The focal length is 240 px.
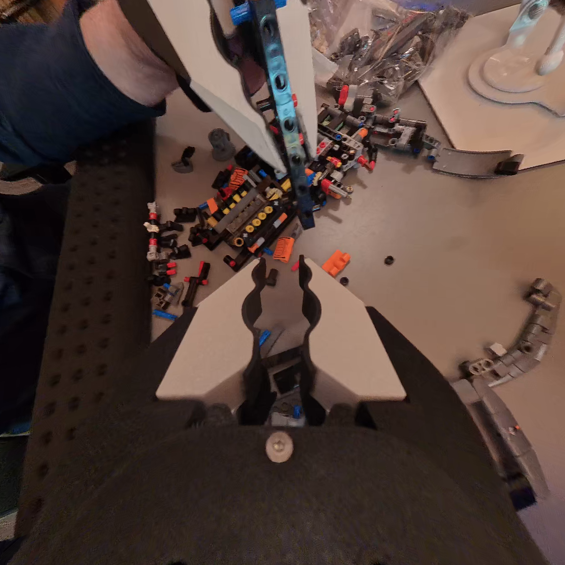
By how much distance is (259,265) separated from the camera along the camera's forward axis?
122 millimetres

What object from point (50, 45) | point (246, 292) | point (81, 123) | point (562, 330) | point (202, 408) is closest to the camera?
point (202, 408)

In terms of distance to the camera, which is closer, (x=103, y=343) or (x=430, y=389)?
(x=430, y=389)

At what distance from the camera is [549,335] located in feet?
0.566

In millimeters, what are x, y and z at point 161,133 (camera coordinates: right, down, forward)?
(-161, -198, 314)

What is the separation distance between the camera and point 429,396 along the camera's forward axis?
2.49 inches

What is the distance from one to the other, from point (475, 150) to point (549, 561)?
0.308 m

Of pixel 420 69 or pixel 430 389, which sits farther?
pixel 420 69

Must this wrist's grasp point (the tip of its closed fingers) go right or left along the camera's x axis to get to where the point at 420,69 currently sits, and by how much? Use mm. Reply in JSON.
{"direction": "right", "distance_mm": 147}

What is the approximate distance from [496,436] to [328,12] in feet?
1.487

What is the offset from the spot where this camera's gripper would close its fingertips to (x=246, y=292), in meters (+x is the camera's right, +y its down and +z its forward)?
(-0.016, 0.019, -0.052)

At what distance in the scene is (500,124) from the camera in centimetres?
23.6

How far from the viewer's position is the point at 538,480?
14.2 cm

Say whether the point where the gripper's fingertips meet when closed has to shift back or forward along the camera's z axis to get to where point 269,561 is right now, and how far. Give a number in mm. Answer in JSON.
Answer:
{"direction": "back", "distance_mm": 116}

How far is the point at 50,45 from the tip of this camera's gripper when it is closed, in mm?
300

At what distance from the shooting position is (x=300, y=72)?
118 mm

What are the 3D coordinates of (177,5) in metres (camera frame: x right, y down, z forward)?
(-0.051, -0.134, 0.115)

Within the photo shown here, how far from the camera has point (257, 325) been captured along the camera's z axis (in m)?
0.212

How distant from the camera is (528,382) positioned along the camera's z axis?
168mm

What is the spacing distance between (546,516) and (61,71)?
1.668 ft

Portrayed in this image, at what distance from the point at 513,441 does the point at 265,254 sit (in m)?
0.222

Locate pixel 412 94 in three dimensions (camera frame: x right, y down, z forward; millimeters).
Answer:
(148, -213, 269)

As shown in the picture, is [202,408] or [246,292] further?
[246,292]

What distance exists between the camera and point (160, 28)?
0.384 feet

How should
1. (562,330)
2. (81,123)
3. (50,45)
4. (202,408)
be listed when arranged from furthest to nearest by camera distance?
(81,123)
(50,45)
(562,330)
(202,408)

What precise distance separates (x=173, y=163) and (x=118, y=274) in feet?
0.488

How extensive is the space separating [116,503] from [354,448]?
45 millimetres
